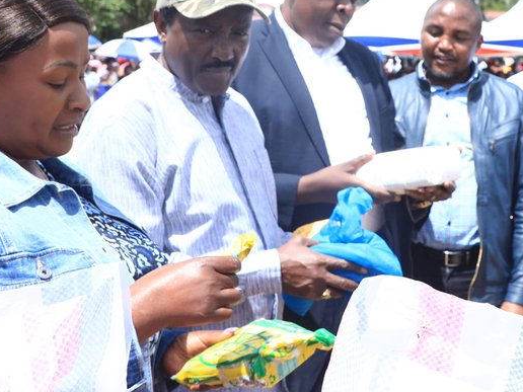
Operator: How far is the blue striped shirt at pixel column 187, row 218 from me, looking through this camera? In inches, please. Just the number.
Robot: 83.3
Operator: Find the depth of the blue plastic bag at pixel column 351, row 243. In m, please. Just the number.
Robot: 2.109
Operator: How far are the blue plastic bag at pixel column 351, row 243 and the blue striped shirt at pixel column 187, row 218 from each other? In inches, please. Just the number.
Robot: 12.6
